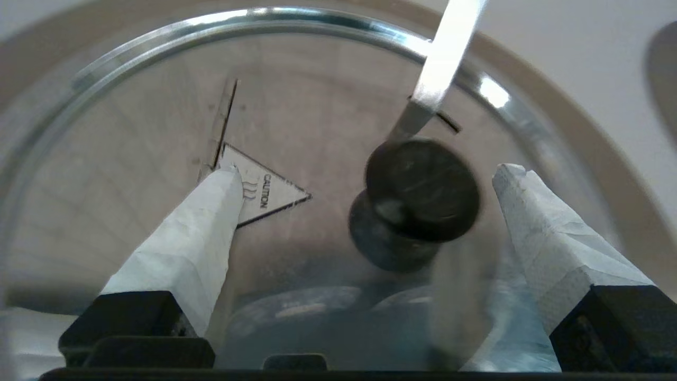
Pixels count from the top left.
distance from camera to the spot at pixel (x=201, y=43) in cm?
Answer:
17.2 cm
Work out how far the spot at pixel (x=496, y=142) is from the camera's viewpoint. Report lengths in cm.
Answer:
17.8 cm
What is the depth value of the spot at pixel (x=392, y=47) in cm?
Answer:
19.2 cm
how about the spot at pixel (x=413, y=35), is it farther than 39 cm from the camera
(Y/N)
Answer:
N
Find the distance between the spot at pixel (x=496, y=142) and the spot at pixel (x=515, y=87). Report lengths in cm.
Answer:
4.3 cm
Estimate the real-world distance between the spot at pixel (x=201, y=43) and the spot at pixel (x=403, y=81). Report lengths in cm.
Answer:
10.6 cm
